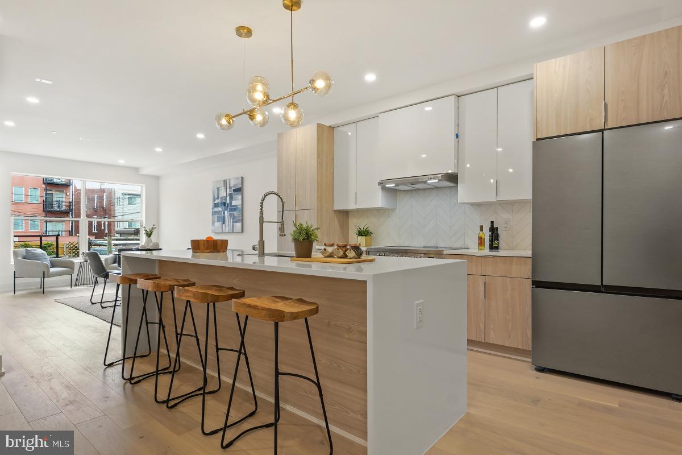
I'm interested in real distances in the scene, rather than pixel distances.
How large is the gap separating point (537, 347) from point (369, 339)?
2.09m

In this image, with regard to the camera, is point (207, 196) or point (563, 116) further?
point (207, 196)

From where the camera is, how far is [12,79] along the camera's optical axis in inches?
151

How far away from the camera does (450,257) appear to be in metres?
3.52

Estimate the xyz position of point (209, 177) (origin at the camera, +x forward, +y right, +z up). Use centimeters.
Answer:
(789, -283, 109)

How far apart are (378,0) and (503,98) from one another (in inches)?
67.1

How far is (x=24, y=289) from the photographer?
22.9 ft

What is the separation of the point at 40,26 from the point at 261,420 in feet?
11.1

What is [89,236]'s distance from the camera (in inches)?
322

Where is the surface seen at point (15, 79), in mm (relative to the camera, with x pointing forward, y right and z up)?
(3828, -3413, 1547)

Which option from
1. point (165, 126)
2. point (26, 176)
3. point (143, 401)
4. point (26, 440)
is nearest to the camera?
point (26, 440)

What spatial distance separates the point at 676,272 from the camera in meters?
2.40

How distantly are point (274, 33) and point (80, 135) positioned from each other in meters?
4.75

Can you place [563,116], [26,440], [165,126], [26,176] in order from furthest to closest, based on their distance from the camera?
[26,176] → [165,126] → [563,116] → [26,440]

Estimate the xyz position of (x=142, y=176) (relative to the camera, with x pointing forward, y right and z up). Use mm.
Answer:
(9055, -4913, 1276)

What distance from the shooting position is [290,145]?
5.12 m

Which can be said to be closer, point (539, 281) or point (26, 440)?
point (26, 440)

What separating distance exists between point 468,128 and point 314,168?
197cm

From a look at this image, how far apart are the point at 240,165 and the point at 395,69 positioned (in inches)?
173

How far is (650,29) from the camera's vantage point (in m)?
2.80

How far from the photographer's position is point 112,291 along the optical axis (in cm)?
668

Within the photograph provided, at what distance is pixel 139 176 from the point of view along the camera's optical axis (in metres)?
9.00
